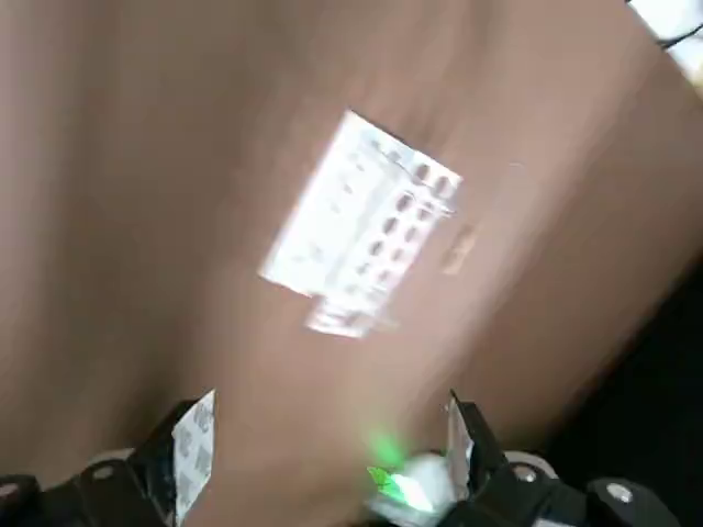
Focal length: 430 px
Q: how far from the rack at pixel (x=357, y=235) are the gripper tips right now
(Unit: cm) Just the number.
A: 43.6
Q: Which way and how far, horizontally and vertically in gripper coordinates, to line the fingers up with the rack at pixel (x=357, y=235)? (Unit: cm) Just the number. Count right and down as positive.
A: [0.6, -4.3]
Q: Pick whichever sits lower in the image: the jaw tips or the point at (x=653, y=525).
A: the point at (x=653, y=525)
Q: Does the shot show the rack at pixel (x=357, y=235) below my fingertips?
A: no
